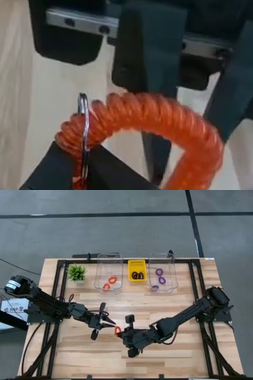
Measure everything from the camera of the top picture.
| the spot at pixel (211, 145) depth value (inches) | 4 |
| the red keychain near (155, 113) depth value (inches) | 4 |
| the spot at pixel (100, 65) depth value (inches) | 17 |
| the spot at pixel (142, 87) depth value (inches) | 6 |
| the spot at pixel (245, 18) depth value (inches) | 7 |
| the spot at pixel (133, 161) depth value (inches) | 15 |
